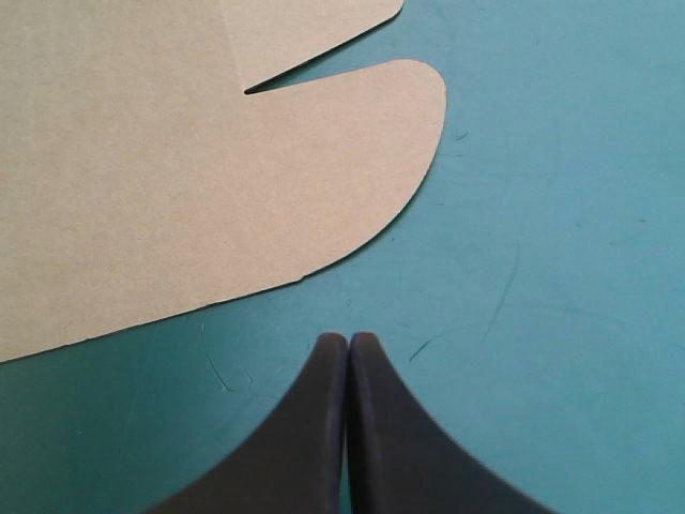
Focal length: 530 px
Point (301, 136) lies at roughly 254 millimeters from the camera.
The real-world distance between point (317, 352) and point (371, 413) is approximately 24 millimeters.
Depth-wise, point (424, 193) exceeds point (317, 352) by 136 millimeters.
The distance from the camera to point (563, 365) minus the distance to point (371, 413) comes out to 127 millimeters.
The z-distance from the camera to point (607, 163) is 245 millimeters.
